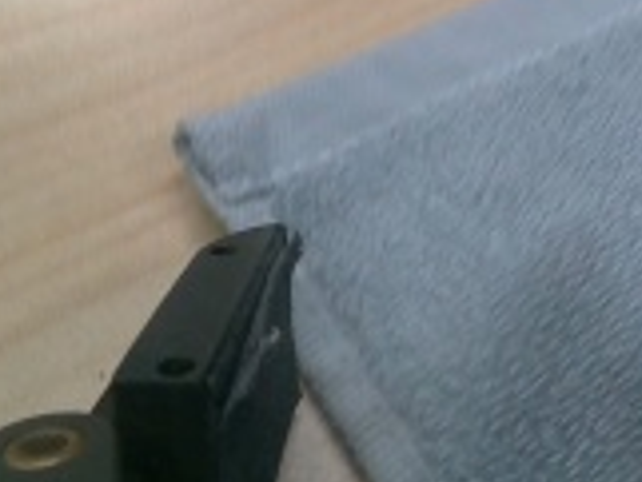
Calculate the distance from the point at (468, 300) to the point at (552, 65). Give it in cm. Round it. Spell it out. six centimetres
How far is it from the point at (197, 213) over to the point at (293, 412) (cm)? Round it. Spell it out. four centimetres
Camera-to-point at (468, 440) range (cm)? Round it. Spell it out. nine centimetres
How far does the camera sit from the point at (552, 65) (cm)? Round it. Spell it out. fifteen centimetres
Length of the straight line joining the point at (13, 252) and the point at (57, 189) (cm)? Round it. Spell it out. one centimetre
